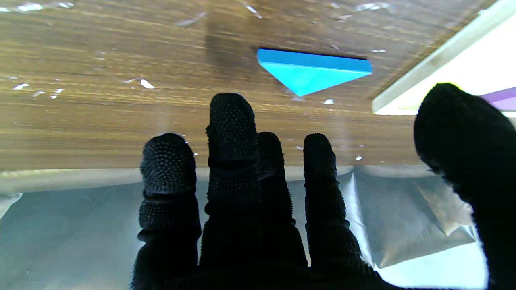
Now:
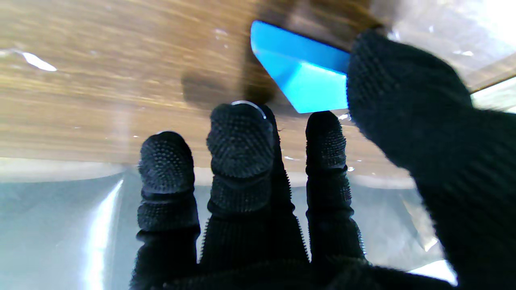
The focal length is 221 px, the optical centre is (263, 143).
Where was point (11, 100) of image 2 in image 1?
[117, 112]
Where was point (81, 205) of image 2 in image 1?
[134, 203]
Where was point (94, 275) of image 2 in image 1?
hidden
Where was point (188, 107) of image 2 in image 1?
hidden
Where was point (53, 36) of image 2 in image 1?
[161, 71]
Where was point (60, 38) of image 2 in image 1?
[164, 71]
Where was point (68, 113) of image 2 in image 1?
[146, 119]
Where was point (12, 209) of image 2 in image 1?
[85, 208]
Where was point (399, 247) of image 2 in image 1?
[418, 231]
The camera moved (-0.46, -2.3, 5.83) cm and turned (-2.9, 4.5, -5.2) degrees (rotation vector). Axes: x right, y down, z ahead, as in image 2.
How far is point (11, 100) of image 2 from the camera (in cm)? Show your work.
Same point in image 1: (117, 112)
Lens distortion: too large to triangulate
Depth by eye ≈ 10.3 cm
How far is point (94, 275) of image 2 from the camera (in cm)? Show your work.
Same point in image 1: hidden, so can't triangulate
Depth by eye ≈ 28.7 cm
